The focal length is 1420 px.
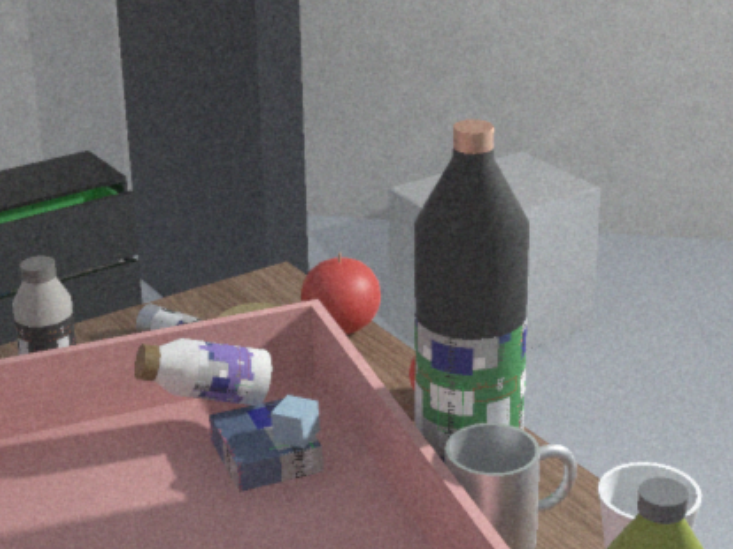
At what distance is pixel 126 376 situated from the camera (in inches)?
49.94

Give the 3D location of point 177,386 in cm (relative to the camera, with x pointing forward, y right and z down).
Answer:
(119.4, -15.6, 9.3)

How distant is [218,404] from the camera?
1.293 metres

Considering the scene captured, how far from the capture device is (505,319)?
3.538 feet

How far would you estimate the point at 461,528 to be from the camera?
1036 mm

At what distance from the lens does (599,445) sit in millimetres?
2908

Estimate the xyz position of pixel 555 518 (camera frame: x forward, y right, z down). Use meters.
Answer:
(1.136, 0.150, 0.193)

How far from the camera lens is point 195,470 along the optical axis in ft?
3.940

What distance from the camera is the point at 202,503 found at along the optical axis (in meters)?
1.158

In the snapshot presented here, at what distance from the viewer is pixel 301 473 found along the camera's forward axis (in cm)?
118.6

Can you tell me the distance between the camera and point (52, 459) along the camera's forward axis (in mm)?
1220

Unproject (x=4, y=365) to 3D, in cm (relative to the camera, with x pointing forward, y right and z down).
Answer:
(122.2, -30.6, 7.7)
